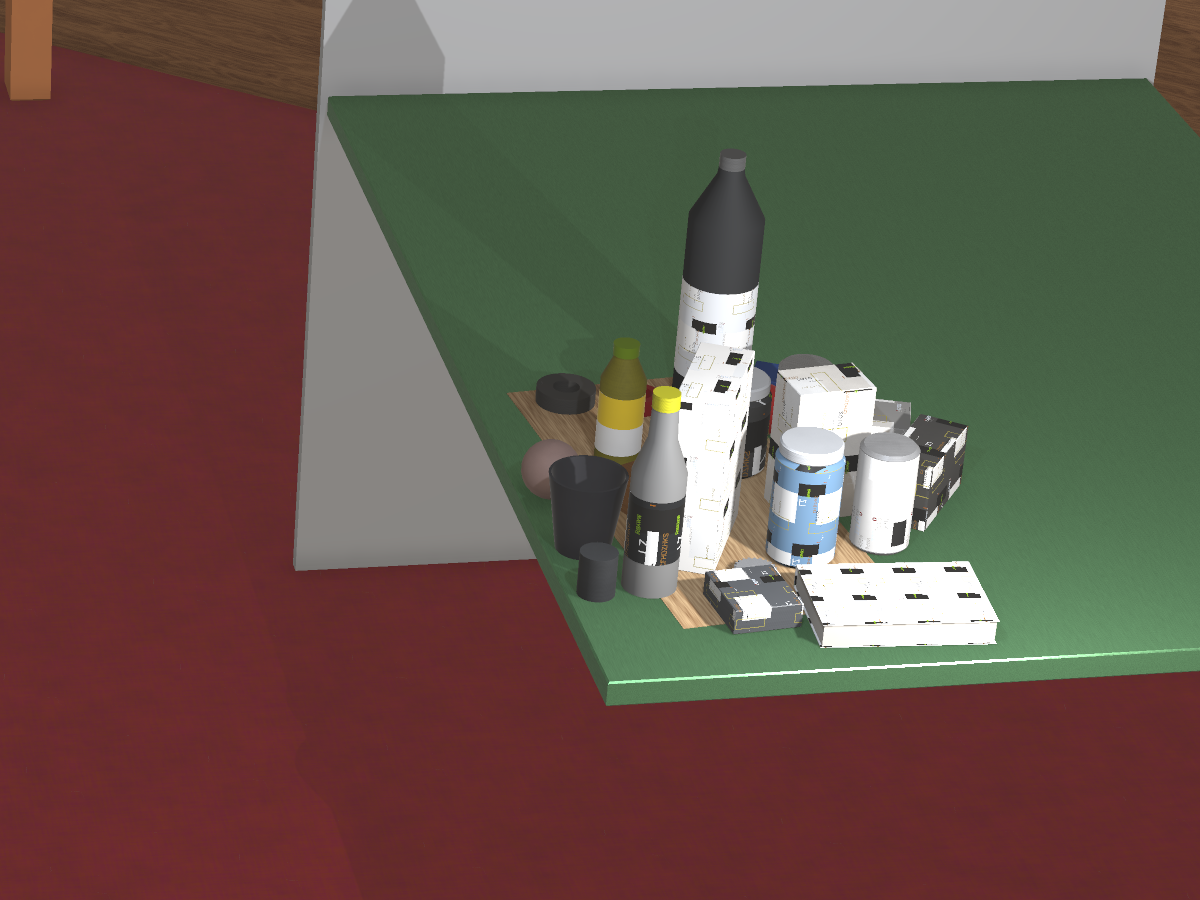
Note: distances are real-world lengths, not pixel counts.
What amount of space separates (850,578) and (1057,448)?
1.578 ft

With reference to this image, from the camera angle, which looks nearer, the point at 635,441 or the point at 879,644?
the point at 879,644

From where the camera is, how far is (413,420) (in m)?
6.029

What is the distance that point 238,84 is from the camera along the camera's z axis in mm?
7615

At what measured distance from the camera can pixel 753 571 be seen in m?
4.623

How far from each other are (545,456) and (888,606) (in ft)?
1.432

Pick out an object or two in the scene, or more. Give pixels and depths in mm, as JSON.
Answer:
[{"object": "can", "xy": [884, 493], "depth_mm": 4700}, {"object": "cup", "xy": [585, 501], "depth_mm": 4631}]

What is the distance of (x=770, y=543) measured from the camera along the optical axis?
15.418 ft

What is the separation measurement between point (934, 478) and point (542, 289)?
2.307 feet

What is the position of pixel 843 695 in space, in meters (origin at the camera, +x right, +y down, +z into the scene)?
(0.332, 0.335, 5.905)

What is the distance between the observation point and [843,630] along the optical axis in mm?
4543

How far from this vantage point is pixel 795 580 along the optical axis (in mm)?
4655

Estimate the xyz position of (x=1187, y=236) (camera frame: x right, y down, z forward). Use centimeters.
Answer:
(75.7, -27.5, 557.9)

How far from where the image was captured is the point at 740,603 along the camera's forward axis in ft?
14.956

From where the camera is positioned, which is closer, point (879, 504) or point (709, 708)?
point (879, 504)

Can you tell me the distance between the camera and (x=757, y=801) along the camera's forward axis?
5.643m

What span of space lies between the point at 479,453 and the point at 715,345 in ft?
4.613

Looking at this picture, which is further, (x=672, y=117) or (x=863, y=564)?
(x=672, y=117)
